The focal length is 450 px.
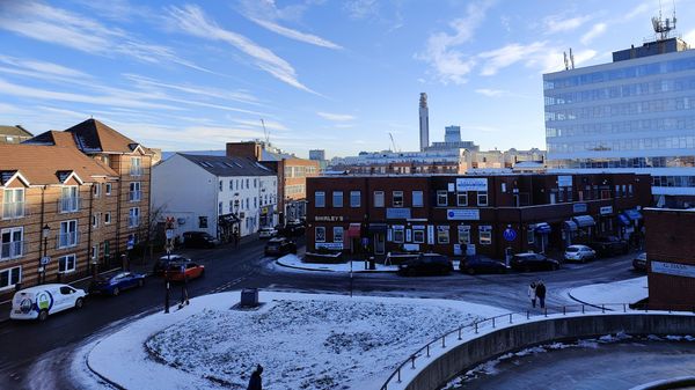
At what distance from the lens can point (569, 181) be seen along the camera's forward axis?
1762 inches

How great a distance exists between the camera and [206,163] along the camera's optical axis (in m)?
54.1

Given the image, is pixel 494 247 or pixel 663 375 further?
pixel 494 247

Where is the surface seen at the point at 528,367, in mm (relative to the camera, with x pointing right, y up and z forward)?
(6320, -6017, 15812)

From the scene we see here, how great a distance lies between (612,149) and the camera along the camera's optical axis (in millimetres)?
78000

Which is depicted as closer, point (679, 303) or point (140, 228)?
point (679, 303)

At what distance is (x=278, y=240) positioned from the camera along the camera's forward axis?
4281cm

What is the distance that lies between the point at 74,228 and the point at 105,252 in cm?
506

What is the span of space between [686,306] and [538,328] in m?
9.55

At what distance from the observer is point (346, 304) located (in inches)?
930

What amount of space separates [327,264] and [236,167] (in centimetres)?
2820

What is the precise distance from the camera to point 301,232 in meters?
58.6

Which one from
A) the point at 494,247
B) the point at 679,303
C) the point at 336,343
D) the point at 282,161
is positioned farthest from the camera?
the point at 282,161

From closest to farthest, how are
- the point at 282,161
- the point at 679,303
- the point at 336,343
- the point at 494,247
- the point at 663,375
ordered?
1. the point at 663,375
2. the point at 336,343
3. the point at 679,303
4. the point at 494,247
5. the point at 282,161

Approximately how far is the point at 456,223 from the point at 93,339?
96.2ft

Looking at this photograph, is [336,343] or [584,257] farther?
[584,257]

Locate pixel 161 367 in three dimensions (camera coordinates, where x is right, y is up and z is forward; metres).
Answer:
(-6.38, -5.92, 15.56)

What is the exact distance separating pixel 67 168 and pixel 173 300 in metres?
15.6

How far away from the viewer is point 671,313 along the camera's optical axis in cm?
1886

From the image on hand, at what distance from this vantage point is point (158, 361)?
16.1 metres

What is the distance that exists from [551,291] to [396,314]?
10.8 m

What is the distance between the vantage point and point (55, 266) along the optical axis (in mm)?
31016

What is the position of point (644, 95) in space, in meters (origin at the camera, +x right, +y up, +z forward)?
(48.56, 16.28, 74.12)
